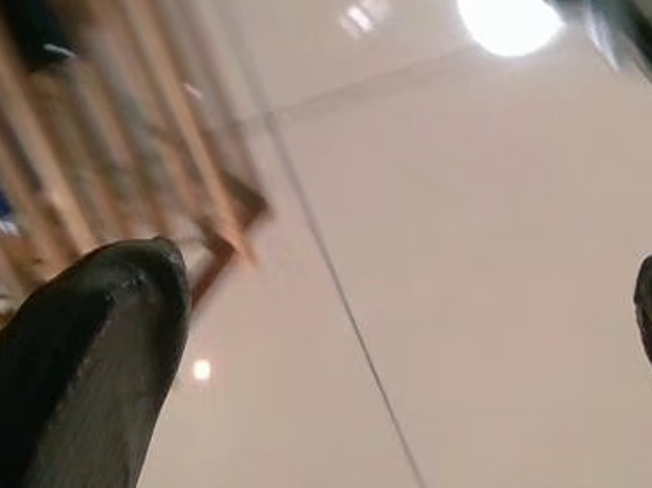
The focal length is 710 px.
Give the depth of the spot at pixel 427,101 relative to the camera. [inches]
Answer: 26.5 in
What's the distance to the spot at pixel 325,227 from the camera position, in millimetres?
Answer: 751 mm
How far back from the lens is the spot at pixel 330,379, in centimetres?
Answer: 83.9 cm
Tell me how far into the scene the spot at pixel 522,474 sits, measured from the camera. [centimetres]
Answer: 83.4 cm
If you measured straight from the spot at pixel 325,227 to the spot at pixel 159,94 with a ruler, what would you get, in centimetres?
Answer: 21.4 cm
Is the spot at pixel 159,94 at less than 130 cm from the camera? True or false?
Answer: true
